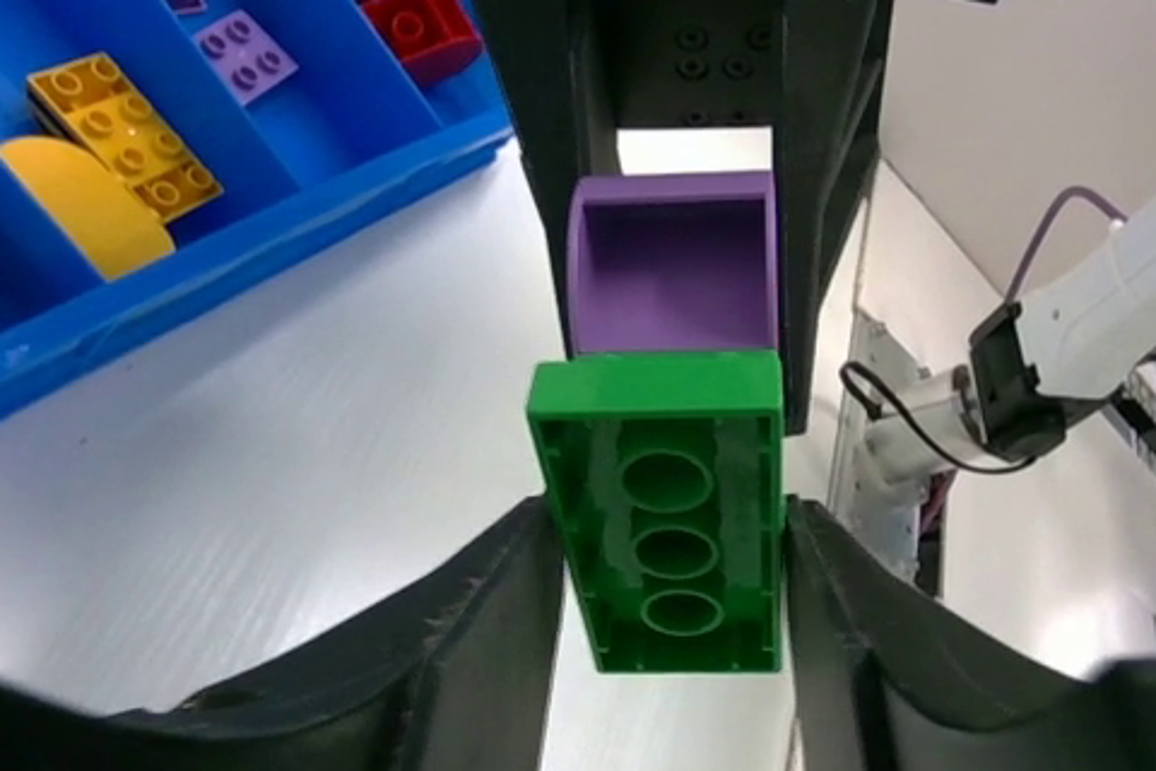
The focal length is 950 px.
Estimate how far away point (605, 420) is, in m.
0.120
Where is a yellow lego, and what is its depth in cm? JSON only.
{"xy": [85, 99], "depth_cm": 34.1}
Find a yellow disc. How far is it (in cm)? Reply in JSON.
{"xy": [95, 208], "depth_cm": 31.4}
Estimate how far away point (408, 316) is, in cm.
43.7
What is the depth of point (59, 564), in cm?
30.4
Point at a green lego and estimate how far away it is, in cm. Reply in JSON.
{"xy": [658, 442], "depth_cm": 12.4}
